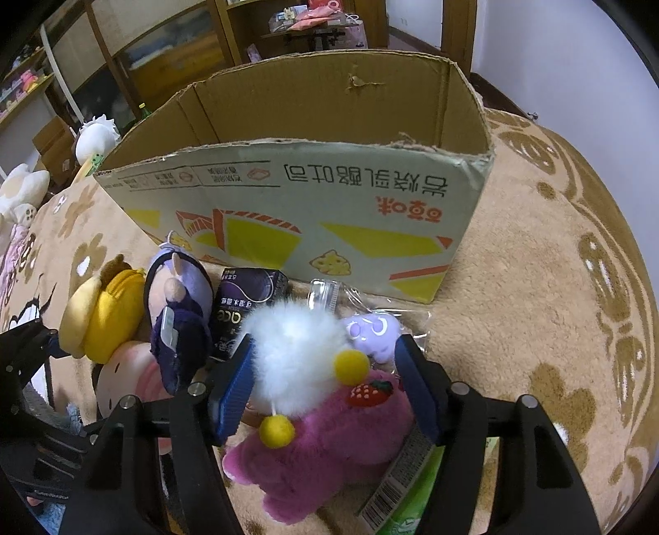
How much deeper does point 443,79 sit in the image than point 251,382?
Answer:
1.3 in
Is point 356,212 nearer the camera than point 454,99, or is it the reverse?
Answer:
point 356,212
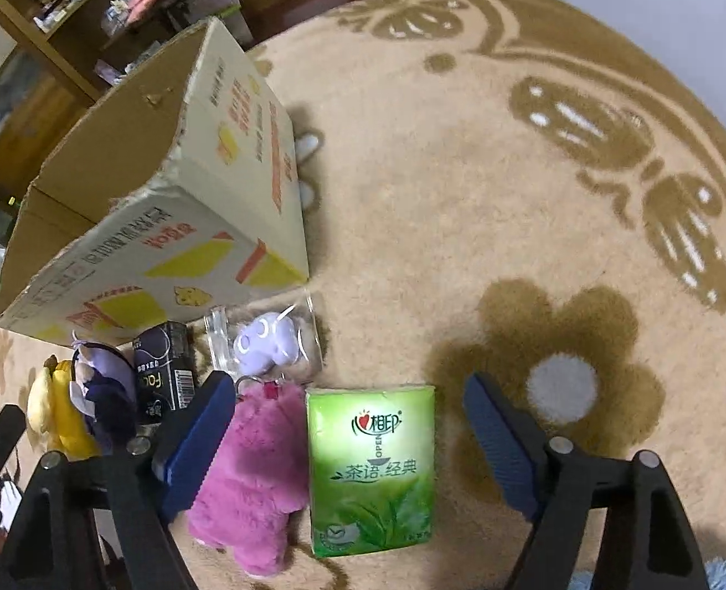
How much deeper does point 312,399 sit in the image than point 175,159?
Answer:
1.2 in
Is point 190,113 nearer the camera than point 308,124, or is it the reverse?
Answer:
point 190,113
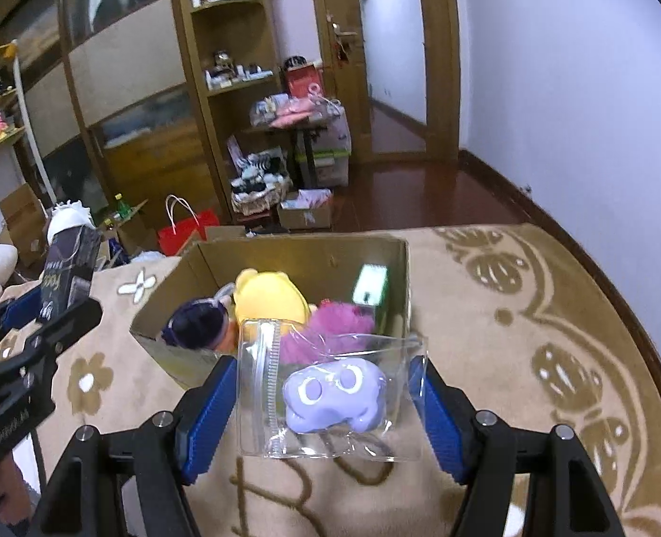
How much deeper does point 120,227 sit in the image than point 186,445?
Answer:
37.2 in
Is point 170,108 nearer the camera than point 522,279, or is it the reverse?
Answer:
point 522,279
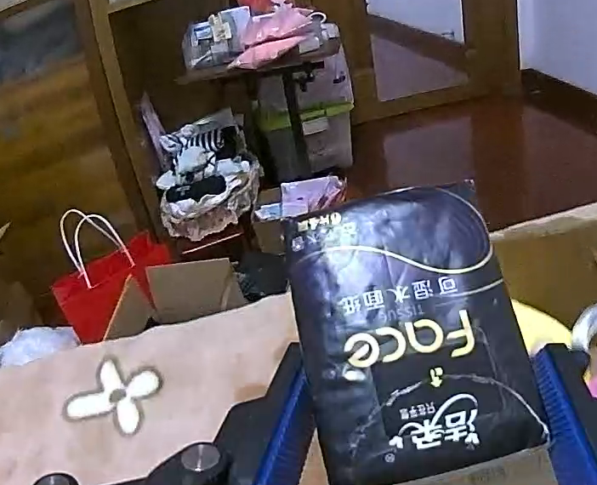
How much deeper does point 182,238 sit in the image than point 538,403?
Answer:
48.0 in
Is point 175,134 nearer the camera than point 168,419, or is it the reverse?
Answer:
point 168,419
